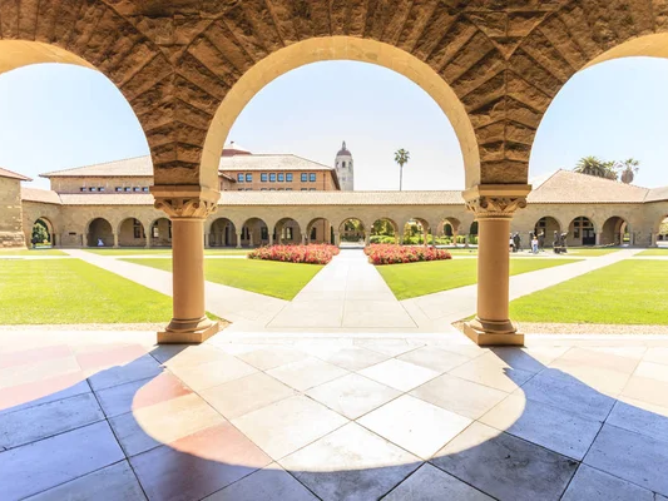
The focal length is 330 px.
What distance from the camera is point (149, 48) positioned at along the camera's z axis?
4.80 metres

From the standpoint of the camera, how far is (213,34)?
4712 millimetres

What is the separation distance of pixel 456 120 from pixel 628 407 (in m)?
4.37

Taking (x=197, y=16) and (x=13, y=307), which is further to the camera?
(x=13, y=307)

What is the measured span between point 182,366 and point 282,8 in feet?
16.5

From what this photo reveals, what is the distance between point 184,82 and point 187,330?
379 centimetres

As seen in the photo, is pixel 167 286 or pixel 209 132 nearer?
pixel 209 132

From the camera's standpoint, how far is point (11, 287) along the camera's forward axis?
11250mm

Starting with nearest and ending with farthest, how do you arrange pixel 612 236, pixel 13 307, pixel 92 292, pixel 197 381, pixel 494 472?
pixel 494 472 < pixel 197 381 < pixel 13 307 < pixel 92 292 < pixel 612 236

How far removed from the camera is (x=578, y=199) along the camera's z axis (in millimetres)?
35032

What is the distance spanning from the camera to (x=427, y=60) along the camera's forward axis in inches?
180

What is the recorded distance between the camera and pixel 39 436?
292 cm

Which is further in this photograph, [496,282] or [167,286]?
[167,286]

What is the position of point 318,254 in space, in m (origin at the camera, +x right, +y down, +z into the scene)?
(-0.91, 0.28, 21.00)

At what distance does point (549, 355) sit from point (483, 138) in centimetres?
328

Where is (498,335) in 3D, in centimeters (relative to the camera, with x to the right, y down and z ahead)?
(260, 133, 505)

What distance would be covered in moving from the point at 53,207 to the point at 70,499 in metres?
47.3

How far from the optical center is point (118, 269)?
650 inches

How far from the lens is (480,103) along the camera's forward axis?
181 inches

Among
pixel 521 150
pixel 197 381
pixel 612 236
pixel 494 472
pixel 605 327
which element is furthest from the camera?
pixel 612 236

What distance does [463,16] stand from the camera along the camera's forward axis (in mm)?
4449

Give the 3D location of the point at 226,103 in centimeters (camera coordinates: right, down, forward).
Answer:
(-161, -221, 500)

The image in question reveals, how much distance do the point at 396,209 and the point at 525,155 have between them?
31738mm
